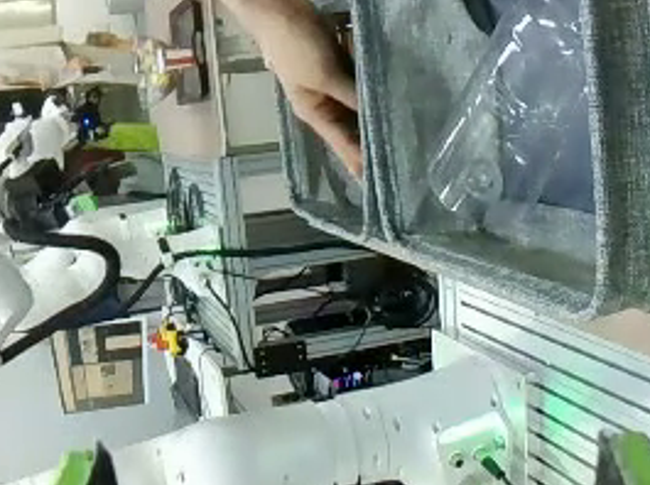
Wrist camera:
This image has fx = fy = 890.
Straight-line distance, the point at column 236, row 275 to the point at column 555, row 405? Measure in centimetres. It's about 142.0 cm.
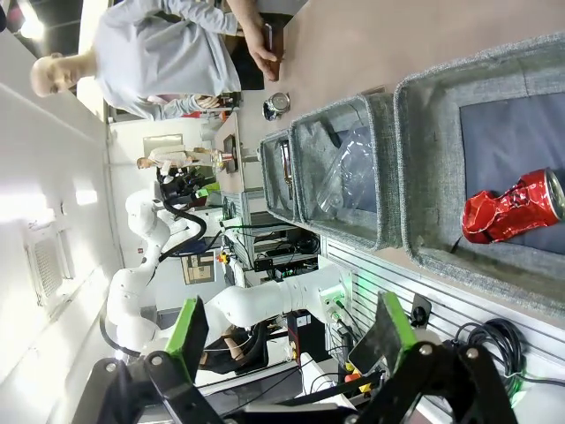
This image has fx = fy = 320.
Straight-line distance, the point at column 200, row 132 to the point at column 535, row 103? Measure in centimetres. It's about 550.8 cm.
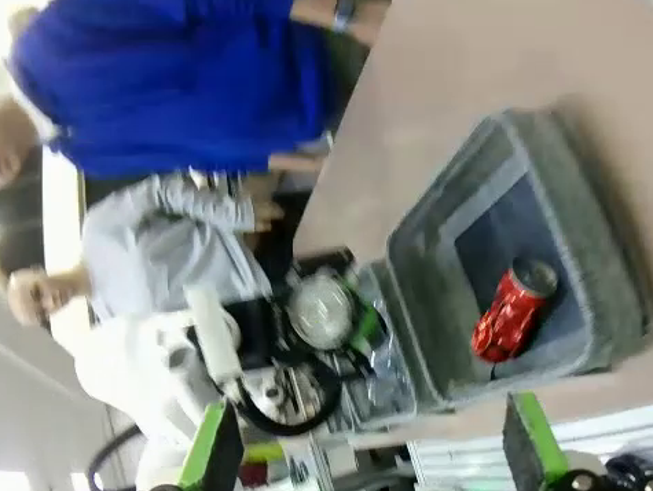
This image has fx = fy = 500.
Straight-line distance, the point at column 338, row 362 to the point at column 68, row 134? Measure in centimetres. It's about 73.6 cm.
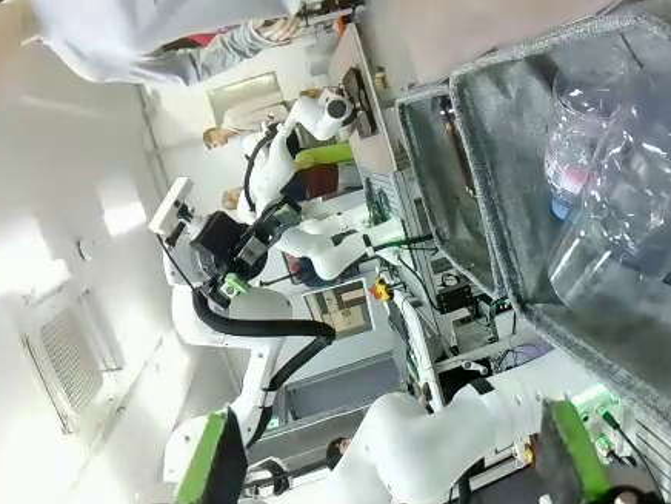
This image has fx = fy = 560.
Straight-line distance, the point at column 82, row 386 to the point at column 122, row 495? Measure in centimetres. It's about 60.6 cm.
